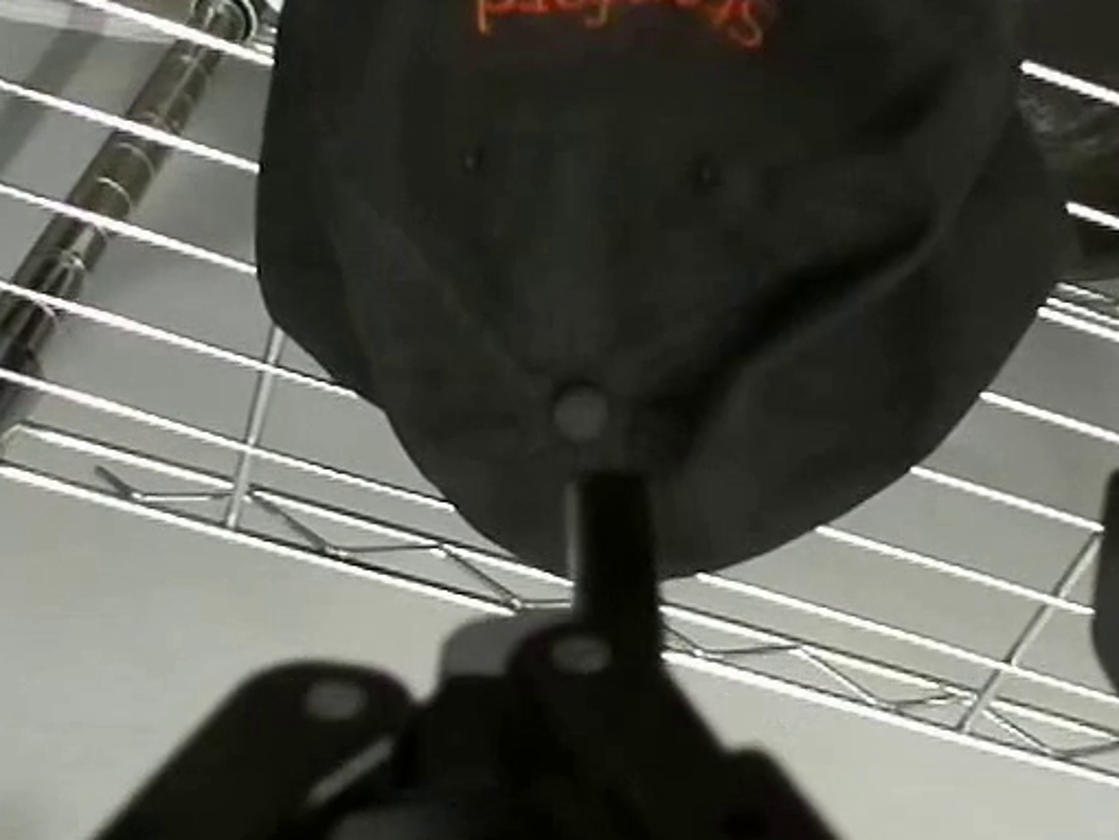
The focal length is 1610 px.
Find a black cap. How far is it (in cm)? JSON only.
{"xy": [661, 207], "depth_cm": 35.9}
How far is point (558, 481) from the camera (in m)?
0.393
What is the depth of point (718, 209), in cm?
36.0
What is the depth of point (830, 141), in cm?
34.9
